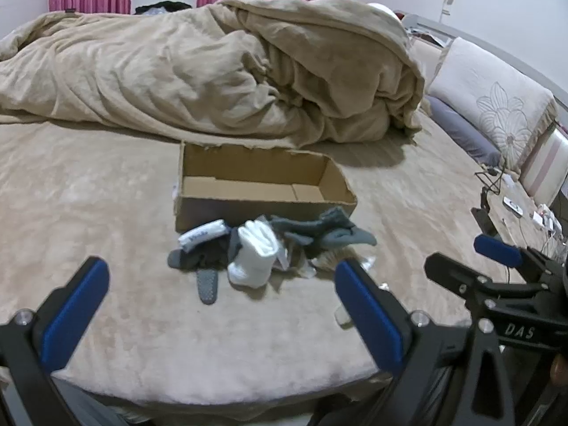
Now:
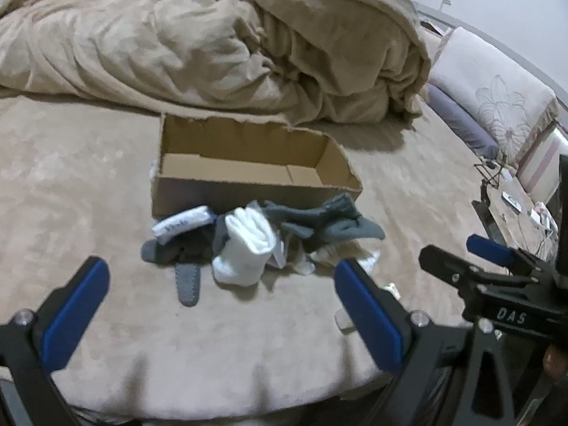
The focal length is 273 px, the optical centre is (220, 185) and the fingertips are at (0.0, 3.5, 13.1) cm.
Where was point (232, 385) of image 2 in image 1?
[245, 372]
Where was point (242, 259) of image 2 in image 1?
[252, 263]
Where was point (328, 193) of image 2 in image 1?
[325, 207]
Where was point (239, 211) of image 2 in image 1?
[249, 223]
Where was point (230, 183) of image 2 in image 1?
[242, 201]
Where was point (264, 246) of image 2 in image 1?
[269, 250]
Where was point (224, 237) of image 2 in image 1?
[238, 245]
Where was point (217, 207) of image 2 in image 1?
[231, 221]
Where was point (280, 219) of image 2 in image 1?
[284, 230]
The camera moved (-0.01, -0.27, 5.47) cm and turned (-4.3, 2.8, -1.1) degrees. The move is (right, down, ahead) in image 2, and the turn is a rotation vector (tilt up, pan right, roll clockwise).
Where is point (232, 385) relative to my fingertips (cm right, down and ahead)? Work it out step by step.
Same point in image 1: (245, 372)
Lens distortion: too large to triangulate
Depth by eye ≈ 20.0 cm
Right of the camera ≈ 1.1 cm
Down from the camera ≈ 18.3 cm
Offset = (right, down, depth) - fingertips = (1.1, 18.3, 20.0) - (0.0, 3.5, 13.1) = (1.1, 14.8, 6.9) cm
Between the fingers? no
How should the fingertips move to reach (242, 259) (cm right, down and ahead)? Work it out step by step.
Same point in image 1: (252, 263)
Lens distortion: too large to triangulate
Depth by eye ≈ 23.0 cm
Right of the camera ≈ 1.9 cm
Down from the camera ≈ 6.4 cm
Offset = (right, down, depth) - fingertips = (1.9, 6.4, 23.0) - (0.0, 3.5, 13.1) = (1.9, 2.9, 9.9) cm
Between the fingers? no
